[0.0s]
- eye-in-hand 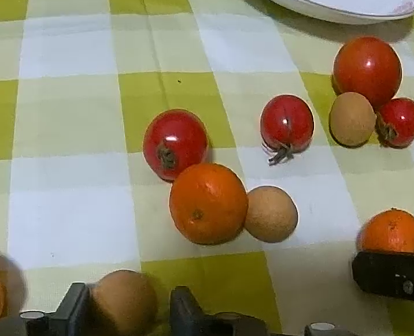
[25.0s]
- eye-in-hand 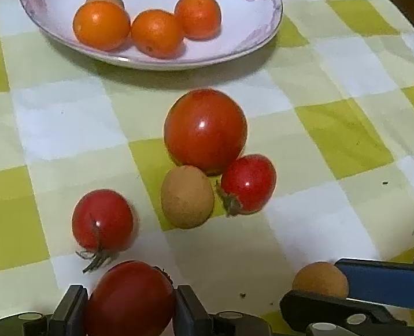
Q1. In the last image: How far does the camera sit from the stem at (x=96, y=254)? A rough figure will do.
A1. About 19 cm

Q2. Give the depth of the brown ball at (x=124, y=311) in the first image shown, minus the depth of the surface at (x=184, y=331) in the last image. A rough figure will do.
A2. 2 cm

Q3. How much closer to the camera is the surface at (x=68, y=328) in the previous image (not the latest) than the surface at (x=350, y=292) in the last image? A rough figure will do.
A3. 9 cm

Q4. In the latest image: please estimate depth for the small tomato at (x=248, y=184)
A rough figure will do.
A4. About 22 cm

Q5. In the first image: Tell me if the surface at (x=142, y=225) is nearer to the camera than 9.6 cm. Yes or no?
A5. No

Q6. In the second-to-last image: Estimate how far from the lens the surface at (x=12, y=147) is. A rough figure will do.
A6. About 20 cm

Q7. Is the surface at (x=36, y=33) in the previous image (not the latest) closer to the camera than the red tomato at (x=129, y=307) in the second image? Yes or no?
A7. No

